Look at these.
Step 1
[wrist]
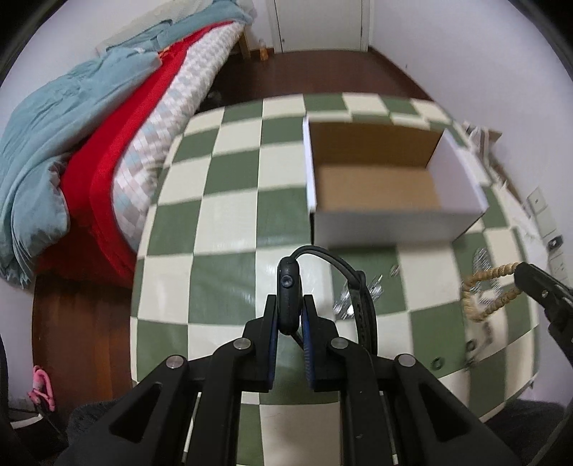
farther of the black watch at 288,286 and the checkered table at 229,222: The checkered table
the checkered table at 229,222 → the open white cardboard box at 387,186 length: 8 inches
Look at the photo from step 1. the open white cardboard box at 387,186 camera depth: 10 inches
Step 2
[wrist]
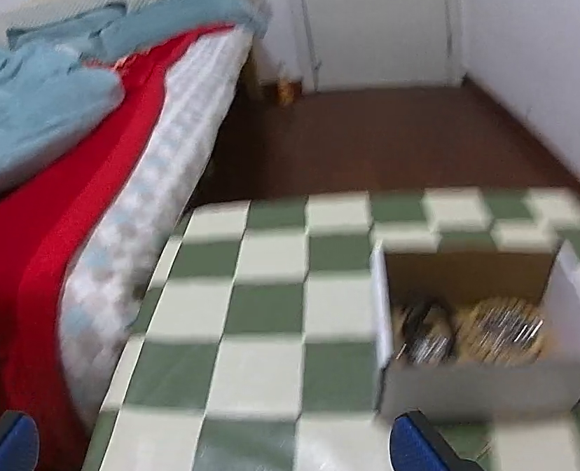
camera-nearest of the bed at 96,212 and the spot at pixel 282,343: The spot at pixel 282,343
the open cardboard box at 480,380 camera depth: 10 inches
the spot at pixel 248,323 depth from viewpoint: 16 inches
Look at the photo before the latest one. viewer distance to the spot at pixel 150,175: 13 inches
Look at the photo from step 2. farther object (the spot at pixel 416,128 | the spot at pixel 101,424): The spot at pixel 416,128
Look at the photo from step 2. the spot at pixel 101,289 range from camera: 18 inches
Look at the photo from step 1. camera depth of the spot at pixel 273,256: 9 inches
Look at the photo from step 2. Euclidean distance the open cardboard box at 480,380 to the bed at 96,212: 19 inches
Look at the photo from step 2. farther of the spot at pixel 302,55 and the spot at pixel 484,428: The spot at pixel 302,55
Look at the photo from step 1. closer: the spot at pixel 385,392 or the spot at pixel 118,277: The spot at pixel 385,392
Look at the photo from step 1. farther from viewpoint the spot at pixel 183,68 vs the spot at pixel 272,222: The spot at pixel 183,68
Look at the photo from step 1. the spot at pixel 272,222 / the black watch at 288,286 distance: 6 inches
